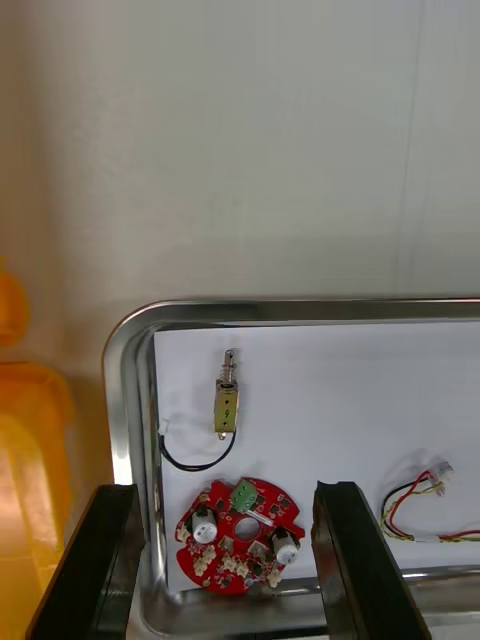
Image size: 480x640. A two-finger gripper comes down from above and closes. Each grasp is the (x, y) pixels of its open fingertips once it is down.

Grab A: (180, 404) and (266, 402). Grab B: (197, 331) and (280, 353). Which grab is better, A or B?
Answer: A

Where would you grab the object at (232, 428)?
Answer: [[196, 388], [252, 388]]

